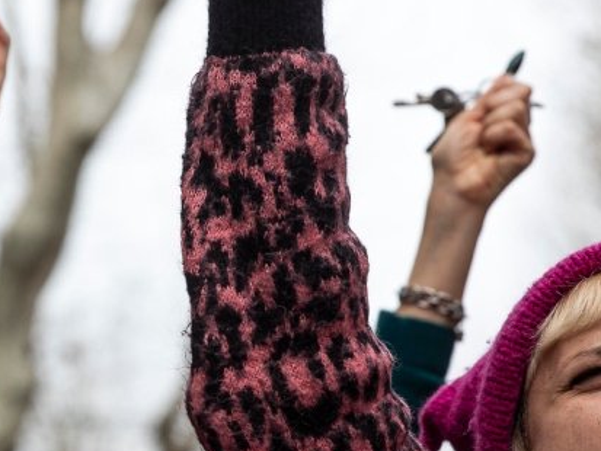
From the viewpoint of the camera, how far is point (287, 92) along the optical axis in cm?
245

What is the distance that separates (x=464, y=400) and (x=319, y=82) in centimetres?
67

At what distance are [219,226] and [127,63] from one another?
5.71m

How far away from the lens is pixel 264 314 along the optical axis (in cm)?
236

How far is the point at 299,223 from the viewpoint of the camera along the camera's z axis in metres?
2.39

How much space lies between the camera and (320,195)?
2412mm

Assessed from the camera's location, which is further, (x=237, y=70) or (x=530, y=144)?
(x=530, y=144)

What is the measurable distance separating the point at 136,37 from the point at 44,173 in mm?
651

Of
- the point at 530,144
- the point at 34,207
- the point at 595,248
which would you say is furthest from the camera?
the point at 34,207

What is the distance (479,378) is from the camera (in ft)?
9.55

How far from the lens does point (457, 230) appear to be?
3.60m

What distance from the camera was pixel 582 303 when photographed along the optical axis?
110 inches

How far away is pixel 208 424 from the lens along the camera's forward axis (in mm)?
2336

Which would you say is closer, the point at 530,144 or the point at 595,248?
the point at 595,248

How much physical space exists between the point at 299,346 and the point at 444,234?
4.19 feet

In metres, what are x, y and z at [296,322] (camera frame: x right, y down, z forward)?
(0.00, 0.10, 2.36)

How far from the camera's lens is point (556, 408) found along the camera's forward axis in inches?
105

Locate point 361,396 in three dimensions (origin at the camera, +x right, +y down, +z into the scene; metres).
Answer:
(0.06, 0.18, 2.35)

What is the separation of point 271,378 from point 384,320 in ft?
4.42

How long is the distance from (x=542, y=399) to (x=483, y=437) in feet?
0.31

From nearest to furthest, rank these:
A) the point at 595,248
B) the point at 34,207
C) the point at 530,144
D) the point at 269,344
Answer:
the point at 269,344
the point at 595,248
the point at 530,144
the point at 34,207

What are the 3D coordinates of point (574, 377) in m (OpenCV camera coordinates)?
(0.33, 0.18, 2.69)

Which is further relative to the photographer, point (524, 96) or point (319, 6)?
point (524, 96)
